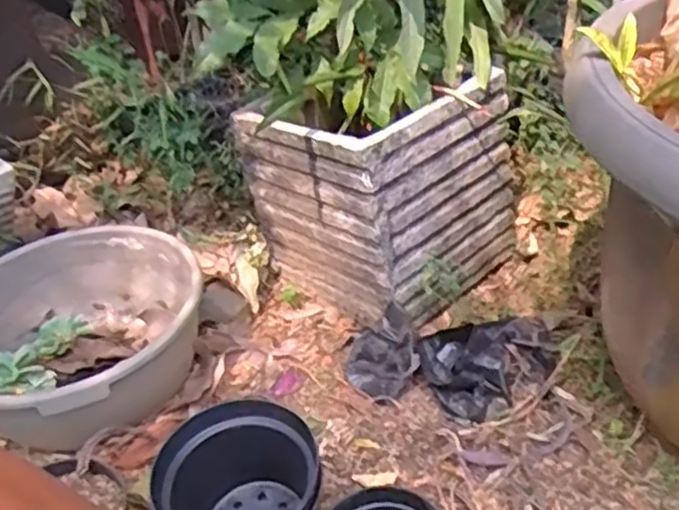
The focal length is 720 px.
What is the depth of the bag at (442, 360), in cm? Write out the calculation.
Opposite edges: (352, 345), (554, 367)
Actual size ≈ 28.4 cm
Size in the image = √((554 - 352)² + (367 - 345)²) = 203 px
Distance from the camera = focal length · actual size / size in the image = 720 · 28.4 / 203 = 100.7 cm
